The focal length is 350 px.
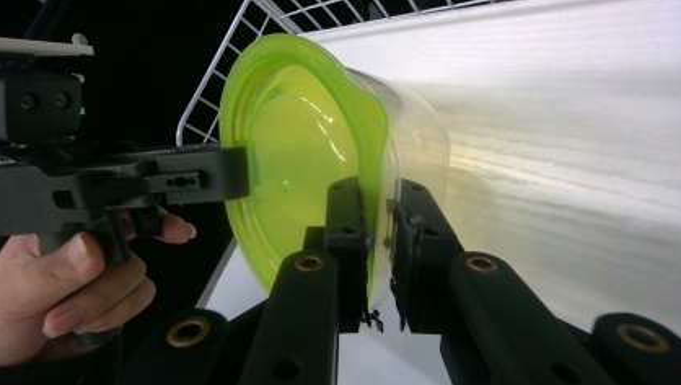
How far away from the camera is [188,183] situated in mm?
169

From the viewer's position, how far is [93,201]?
0.478ft

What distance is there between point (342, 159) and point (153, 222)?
4.71 inches

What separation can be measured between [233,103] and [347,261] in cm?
12.7

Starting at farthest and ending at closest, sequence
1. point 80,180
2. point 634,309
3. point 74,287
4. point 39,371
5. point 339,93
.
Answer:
point 634,309, point 39,371, point 74,287, point 80,180, point 339,93

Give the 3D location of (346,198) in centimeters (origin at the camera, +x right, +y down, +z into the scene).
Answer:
(0.2, 0.2, 10.0)

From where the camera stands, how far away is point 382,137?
0.11 m

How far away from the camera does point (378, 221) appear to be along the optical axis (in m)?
0.11

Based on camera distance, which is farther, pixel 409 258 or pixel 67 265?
pixel 67 265

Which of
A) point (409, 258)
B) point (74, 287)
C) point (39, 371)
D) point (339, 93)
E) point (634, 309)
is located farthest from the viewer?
point (634, 309)

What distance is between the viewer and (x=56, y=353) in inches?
7.67

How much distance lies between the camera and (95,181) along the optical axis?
0.15 m

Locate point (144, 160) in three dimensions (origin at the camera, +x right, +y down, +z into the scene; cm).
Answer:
(-9.0, -1.5, 16.1)

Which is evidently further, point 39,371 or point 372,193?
point 39,371

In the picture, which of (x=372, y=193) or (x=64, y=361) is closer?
(x=372, y=193)

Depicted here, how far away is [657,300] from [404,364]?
0.21m

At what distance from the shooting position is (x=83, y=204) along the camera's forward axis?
0.472 ft

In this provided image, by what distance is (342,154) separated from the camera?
0.484 feet

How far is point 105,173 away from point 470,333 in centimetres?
15.8

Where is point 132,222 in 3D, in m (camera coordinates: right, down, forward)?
(-0.115, 0.017, 0.194)

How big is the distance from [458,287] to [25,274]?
191 mm

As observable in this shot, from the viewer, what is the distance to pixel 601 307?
25.5cm

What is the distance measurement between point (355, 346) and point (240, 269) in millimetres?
261
